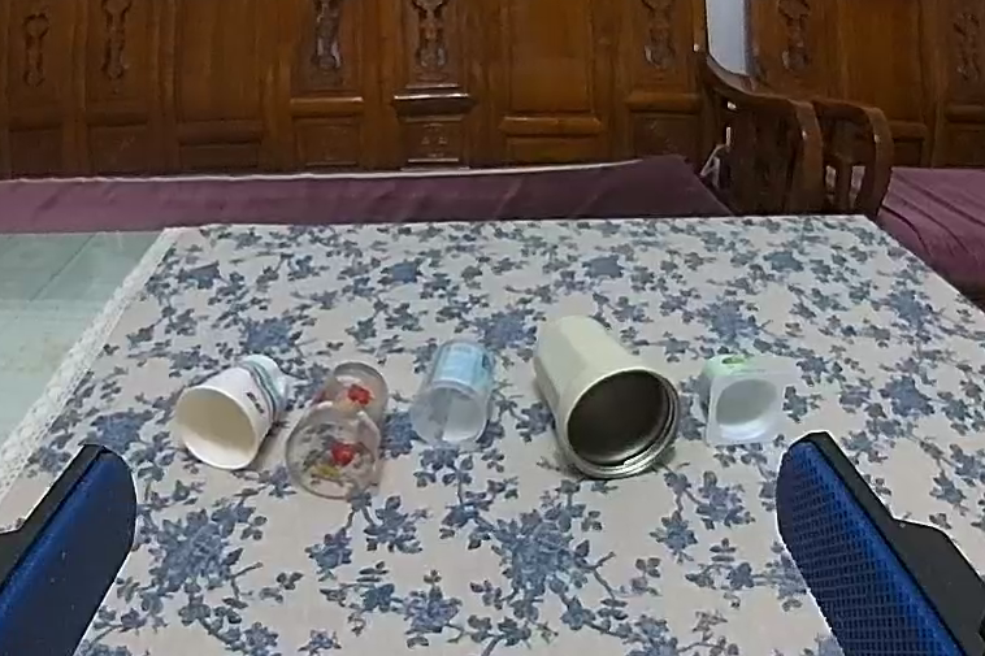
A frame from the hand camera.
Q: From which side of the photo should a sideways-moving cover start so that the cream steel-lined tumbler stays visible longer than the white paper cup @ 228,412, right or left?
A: left
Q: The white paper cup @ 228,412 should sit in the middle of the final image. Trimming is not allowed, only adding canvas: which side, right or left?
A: left
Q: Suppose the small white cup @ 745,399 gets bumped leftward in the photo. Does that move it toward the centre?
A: yes
